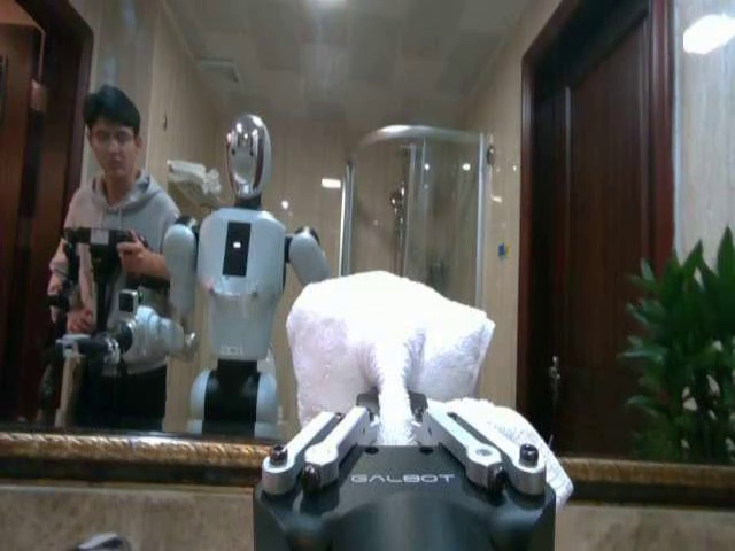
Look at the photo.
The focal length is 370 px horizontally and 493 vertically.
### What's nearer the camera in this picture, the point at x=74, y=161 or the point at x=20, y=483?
point at x=20, y=483

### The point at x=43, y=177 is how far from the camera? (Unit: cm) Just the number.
137.5

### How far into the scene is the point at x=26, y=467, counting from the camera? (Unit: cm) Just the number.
33.2

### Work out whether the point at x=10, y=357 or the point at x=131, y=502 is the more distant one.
point at x=10, y=357

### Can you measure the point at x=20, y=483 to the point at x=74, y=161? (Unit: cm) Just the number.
141.6

